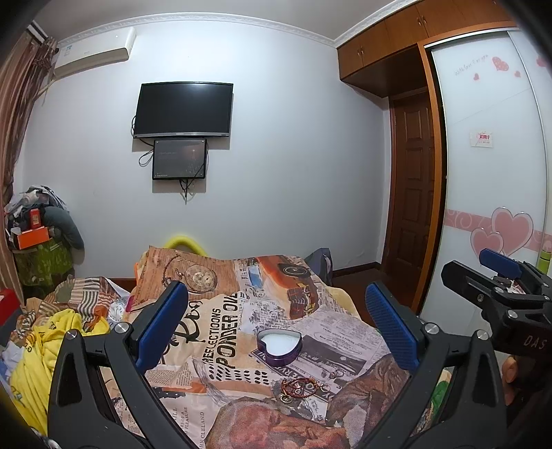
1. Looking at this photo, what's the depth of the surface at (x=264, y=372)? Reply in plain English.
The surface at (x=264, y=372) has a depth from the camera of 346 mm.
2. Give the 3D distance separating the surface at (x=264, y=332) and the surface at (x=204, y=65). Reply in plain English.
The surface at (x=264, y=332) and the surface at (x=204, y=65) sit about 1820 mm from each other.
3. Checking: how far is the surface at (x=283, y=156) from my camera right now? Reply in plain English.
The depth of the surface at (x=283, y=156) is 1677 mm.
4. How much farther off is the surface at (x=448, y=139) than the surface at (x=264, y=332)? Reply in plain English.
The surface at (x=448, y=139) sits deeper in the scene than the surface at (x=264, y=332), by 448 mm.
